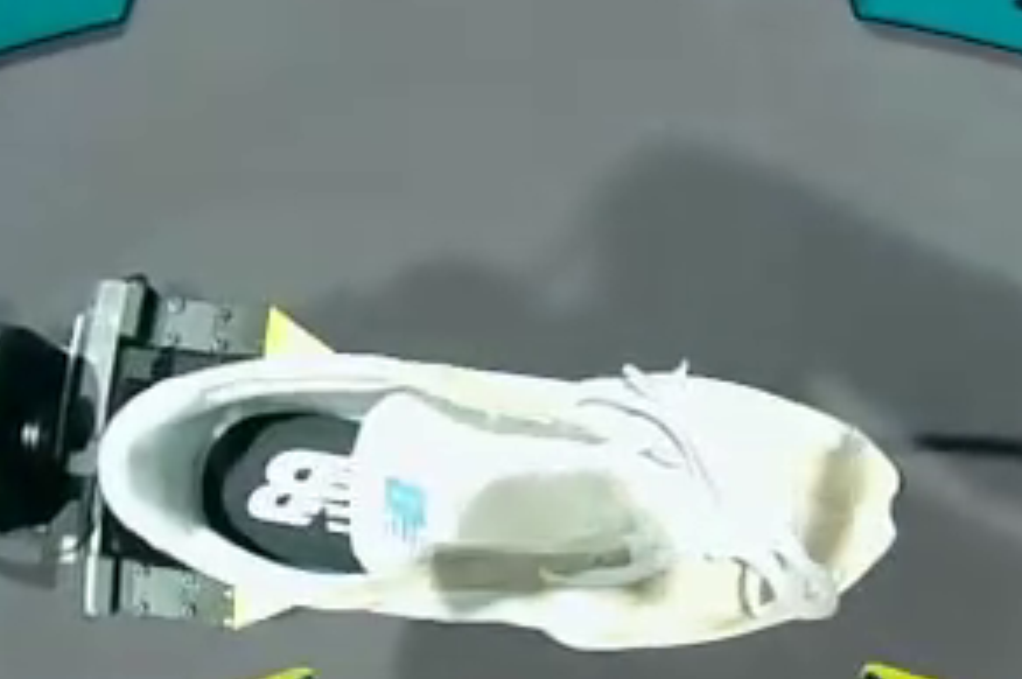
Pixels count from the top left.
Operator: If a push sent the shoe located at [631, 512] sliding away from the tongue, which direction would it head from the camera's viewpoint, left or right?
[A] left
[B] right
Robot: [B]
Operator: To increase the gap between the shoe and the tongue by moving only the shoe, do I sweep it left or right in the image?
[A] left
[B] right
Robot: [B]
